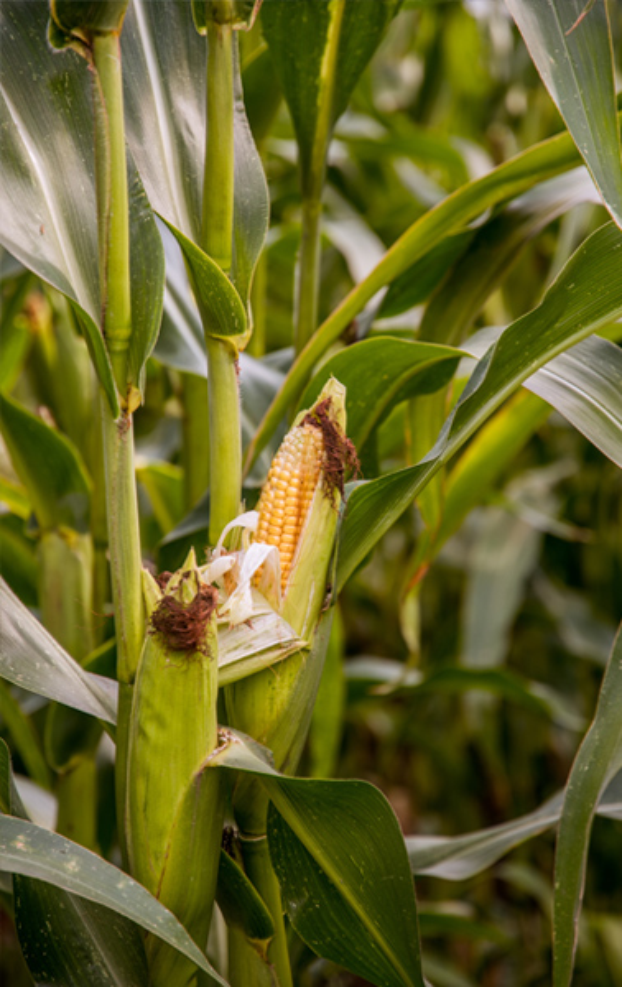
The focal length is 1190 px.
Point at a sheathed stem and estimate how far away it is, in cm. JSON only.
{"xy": [119, 362], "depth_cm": 62.2}
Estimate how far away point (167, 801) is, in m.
0.604
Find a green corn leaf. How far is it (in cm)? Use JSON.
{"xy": [418, 249], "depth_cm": 79.4}
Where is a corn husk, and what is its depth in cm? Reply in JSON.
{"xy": [176, 773], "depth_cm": 60.3}
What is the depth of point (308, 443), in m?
0.644
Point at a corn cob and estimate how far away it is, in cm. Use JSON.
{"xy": [303, 588], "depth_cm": 63.6}
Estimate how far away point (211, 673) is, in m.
0.602
